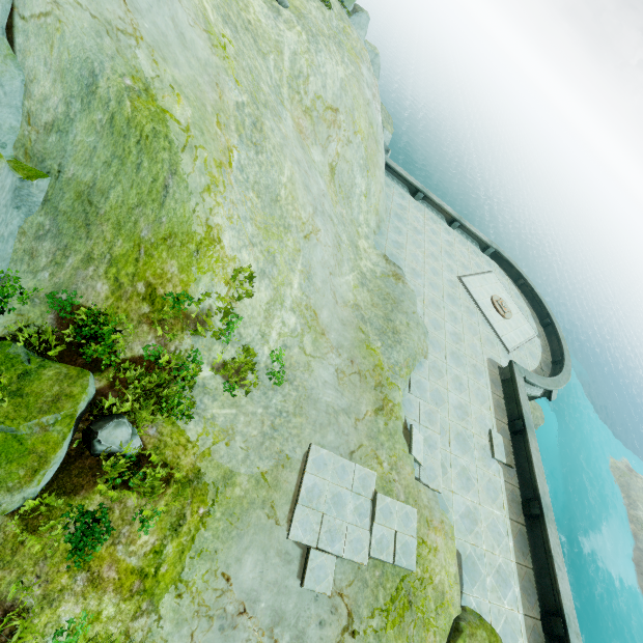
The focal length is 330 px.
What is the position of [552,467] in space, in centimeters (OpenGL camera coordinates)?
(2681, -1693, -3805)

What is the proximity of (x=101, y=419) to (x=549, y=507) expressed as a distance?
53.8 feet

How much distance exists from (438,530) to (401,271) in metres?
12.1

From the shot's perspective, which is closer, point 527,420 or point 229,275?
point 229,275

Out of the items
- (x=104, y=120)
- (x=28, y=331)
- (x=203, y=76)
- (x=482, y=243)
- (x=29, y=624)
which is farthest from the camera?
(x=482, y=243)

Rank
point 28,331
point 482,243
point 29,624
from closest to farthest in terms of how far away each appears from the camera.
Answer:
point 29,624 < point 28,331 < point 482,243

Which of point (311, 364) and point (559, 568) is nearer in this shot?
point (311, 364)

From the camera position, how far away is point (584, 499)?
128 feet

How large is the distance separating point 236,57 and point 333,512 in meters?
12.6

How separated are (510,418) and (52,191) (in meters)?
19.4

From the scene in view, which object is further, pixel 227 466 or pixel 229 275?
pixel 229 275

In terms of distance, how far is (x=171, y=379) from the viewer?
25.4 ft

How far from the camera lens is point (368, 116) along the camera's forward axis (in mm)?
17585

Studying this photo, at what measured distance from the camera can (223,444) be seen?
818 cm

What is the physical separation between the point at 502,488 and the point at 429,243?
14818 mm

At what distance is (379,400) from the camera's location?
11912 millimetres

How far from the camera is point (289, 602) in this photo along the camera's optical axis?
24.4 feet

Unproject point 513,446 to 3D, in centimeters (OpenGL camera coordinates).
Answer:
(920, -598, -1569)

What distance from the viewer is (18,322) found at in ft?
21.9

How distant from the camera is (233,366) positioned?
9.30m

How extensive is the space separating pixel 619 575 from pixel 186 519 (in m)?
48.3

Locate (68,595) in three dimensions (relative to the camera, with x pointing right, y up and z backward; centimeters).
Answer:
(-394, -429, -517)

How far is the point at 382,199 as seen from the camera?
64.0 ft
